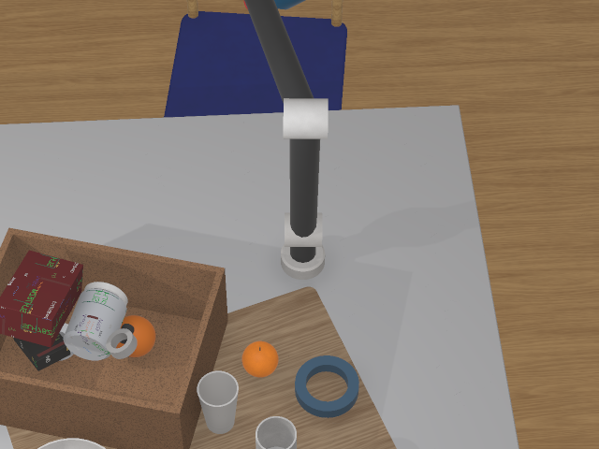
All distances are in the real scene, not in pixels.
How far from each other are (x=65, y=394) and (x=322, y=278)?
1.896ft

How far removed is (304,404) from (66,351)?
436 mm

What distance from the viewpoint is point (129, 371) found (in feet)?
8.287

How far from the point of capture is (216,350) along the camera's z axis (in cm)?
253.1

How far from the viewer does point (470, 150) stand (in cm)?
402.7

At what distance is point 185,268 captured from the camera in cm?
246.9

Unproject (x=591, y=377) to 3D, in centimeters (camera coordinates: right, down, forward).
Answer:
(74.5, 39.1, 357.3)

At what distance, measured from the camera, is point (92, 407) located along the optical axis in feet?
7.654

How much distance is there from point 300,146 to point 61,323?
53.1 centimetres

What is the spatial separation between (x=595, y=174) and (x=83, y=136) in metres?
1.698

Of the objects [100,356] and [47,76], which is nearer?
[100,356]

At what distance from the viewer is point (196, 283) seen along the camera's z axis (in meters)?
2.500

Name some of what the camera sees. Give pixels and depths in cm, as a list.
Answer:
- jar (95, 320): 242.5 cm

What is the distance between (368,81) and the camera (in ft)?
13.730

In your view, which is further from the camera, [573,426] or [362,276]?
[573,426]

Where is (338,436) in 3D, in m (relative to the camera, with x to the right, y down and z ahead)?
(0.068, 0.372, 2.453)

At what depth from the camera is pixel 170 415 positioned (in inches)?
90.36

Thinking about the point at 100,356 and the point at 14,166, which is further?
the point at 14,166
